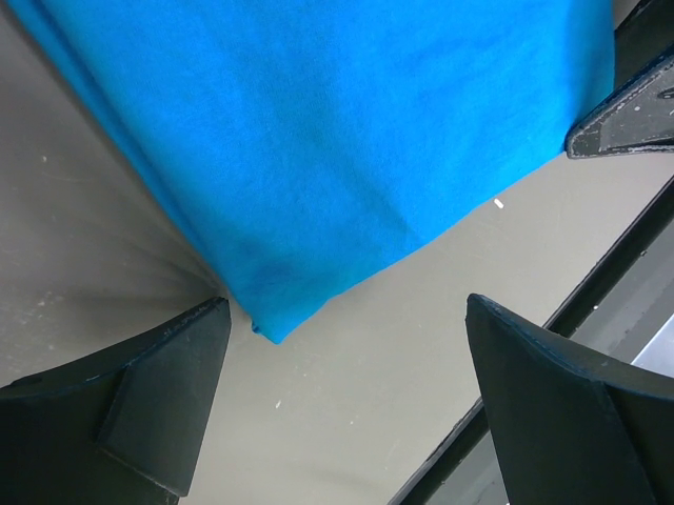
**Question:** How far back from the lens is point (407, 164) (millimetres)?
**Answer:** Approximately 135 millimetres

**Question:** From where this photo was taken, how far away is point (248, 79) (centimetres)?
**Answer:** Approximately 10.4 centimetres

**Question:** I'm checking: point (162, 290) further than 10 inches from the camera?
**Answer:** Nope

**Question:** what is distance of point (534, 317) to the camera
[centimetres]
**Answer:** Approximately 26.6 centimetres

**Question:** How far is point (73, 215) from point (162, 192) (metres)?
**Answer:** Approximately 0.027 metres

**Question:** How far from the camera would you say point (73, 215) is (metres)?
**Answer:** Approximately 0.115 metres

